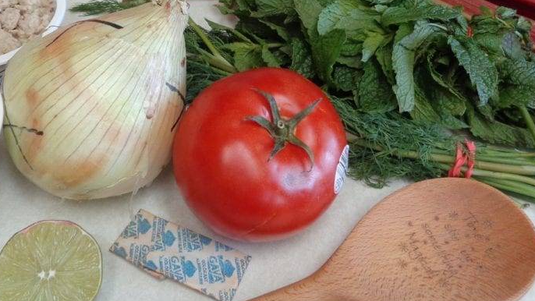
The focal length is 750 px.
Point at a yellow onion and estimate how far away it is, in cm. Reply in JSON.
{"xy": [98, 100], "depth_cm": 37.3}
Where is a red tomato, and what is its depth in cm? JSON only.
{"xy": [249, 161], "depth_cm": 35.6}
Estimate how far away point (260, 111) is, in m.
0.369
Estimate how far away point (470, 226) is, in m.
0.384
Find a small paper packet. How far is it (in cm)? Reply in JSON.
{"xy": [182, 255], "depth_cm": 37.8}
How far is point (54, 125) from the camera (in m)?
0.372
